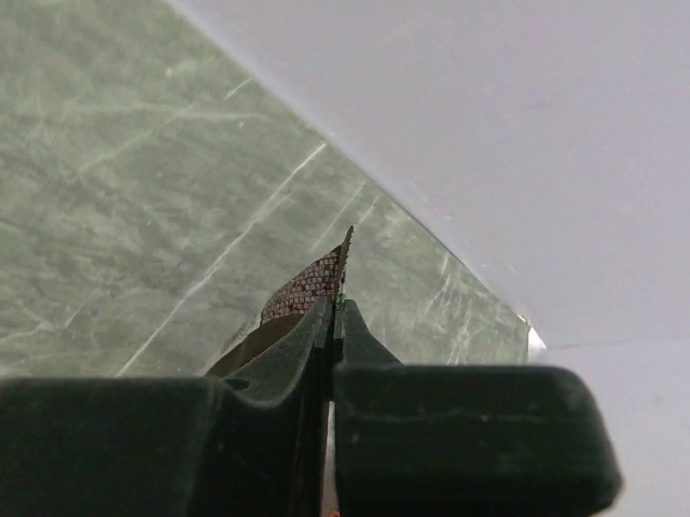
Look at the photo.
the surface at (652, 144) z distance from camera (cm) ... 25.9
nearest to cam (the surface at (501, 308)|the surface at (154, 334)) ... surface at (154, 334)
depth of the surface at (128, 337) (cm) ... 19.5
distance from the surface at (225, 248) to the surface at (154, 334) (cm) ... 6.1
